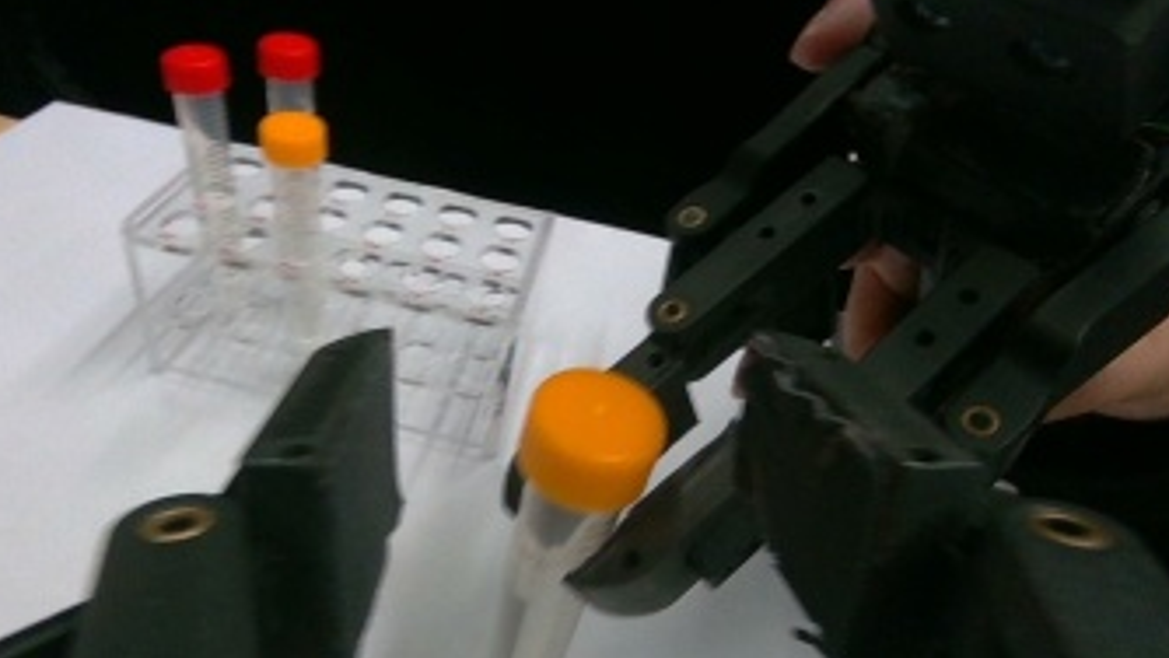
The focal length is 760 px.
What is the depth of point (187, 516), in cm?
7.1
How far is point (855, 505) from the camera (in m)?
0.073
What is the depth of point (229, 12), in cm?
102.3
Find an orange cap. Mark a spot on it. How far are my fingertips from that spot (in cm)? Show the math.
Where the fingertips would meet: pixel (565, 415), depth ≈ 11.4 cm
Orange cap: pixel (593, 439), depth ≈ 11.2 cm
Forward = object depth − fingertip depth = 11.2 − 11.4 = -0.2 cm
Right of the fingertips ≈ 0.4 cm
Down from the fingertips ≈ 0.3 cm
Straight-line distance = √(forward² + right² + down²) = √((-0.2)² + 0.4² + 0.3²) = 0.5 cm
